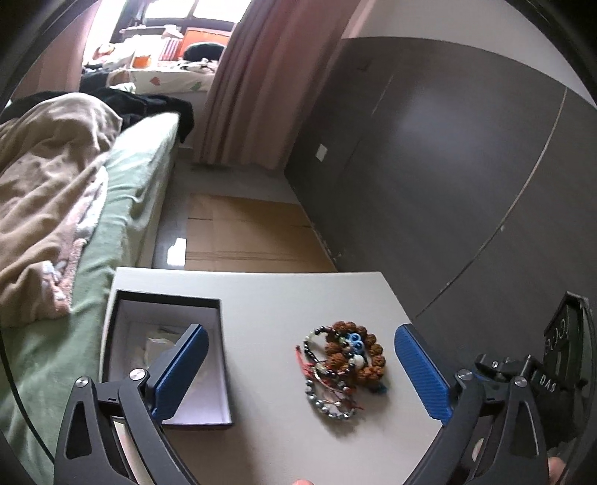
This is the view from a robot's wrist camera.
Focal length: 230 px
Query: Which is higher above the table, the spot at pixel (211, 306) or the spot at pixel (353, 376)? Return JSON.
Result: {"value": "spot at pixel (211, 306)"}
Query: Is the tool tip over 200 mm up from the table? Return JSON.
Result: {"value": false}
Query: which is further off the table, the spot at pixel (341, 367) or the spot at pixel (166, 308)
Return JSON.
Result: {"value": "spot at pixel (166, 308)"}
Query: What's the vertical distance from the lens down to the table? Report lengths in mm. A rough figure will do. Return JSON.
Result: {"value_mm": 233}
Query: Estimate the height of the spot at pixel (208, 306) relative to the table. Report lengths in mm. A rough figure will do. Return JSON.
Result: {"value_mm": 50}
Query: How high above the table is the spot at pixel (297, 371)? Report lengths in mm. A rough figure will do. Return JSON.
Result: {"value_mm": 0}
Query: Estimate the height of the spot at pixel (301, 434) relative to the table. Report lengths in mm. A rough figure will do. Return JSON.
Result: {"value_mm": 0}
